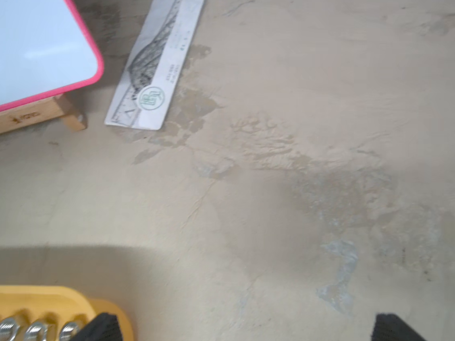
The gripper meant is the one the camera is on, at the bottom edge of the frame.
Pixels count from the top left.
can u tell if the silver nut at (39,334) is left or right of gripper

left

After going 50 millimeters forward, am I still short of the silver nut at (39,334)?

Yes

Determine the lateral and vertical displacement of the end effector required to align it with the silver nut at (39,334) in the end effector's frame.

Left: 204 millimeters, down: 160 millimeters

